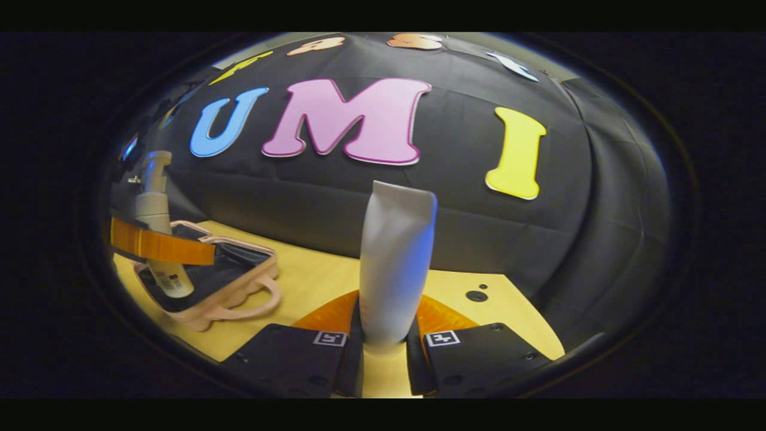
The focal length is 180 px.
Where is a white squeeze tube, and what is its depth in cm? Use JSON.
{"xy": [400, 217], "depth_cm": 6.8}
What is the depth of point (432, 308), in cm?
10.6
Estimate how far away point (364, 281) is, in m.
0.080
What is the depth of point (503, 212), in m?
0.391
